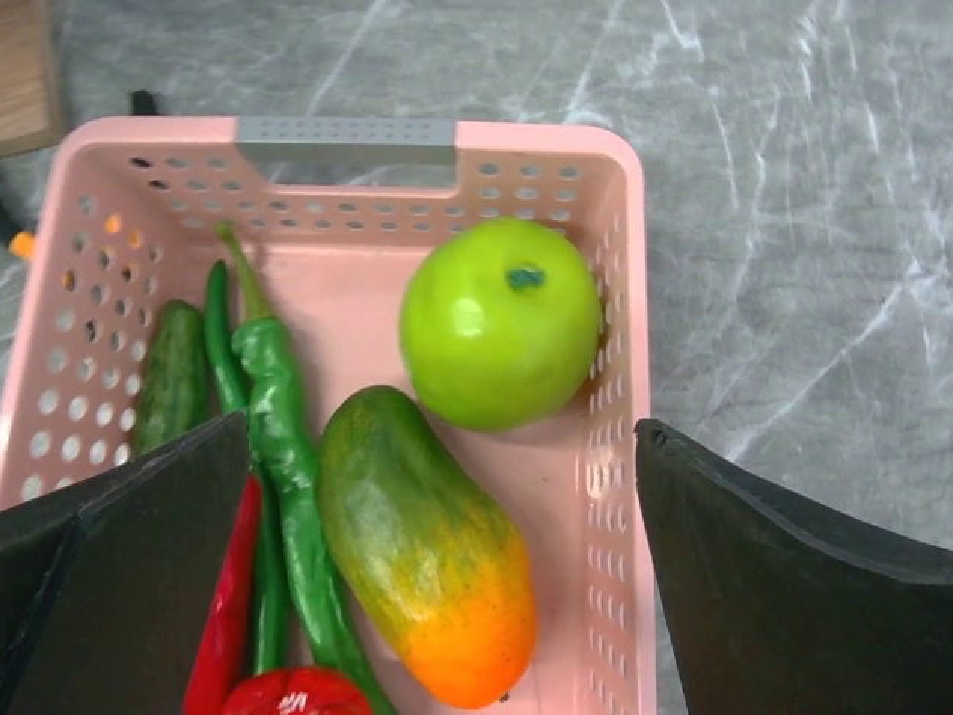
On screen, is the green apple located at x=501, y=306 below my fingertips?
no
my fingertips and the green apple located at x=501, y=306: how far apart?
approx. 0.083 m
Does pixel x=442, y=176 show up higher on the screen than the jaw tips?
yes
